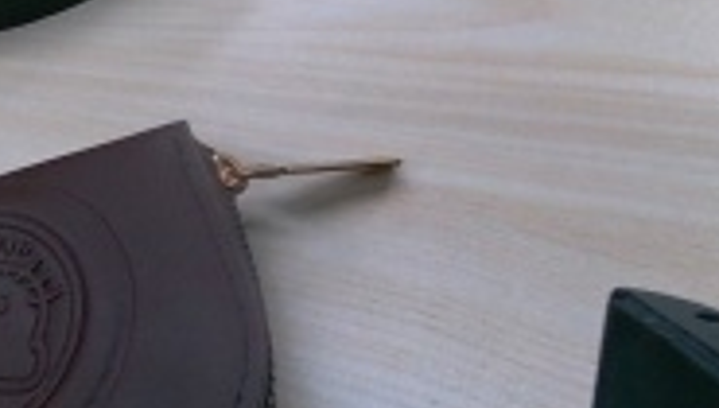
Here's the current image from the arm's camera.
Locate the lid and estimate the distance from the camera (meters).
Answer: Not in the image
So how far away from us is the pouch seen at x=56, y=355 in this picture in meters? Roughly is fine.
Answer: 0.13 m
